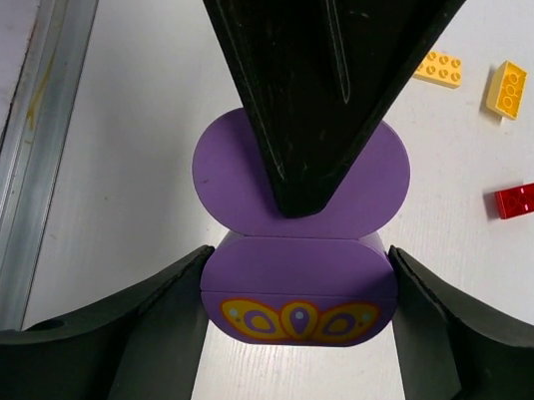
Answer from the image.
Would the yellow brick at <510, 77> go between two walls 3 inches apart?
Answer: Yep.
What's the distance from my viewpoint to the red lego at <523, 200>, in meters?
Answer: 0.433 meters.
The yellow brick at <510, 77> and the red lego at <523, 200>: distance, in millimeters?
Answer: 144 millimeters.
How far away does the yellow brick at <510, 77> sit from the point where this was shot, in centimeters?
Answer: 45.0 centimeters.
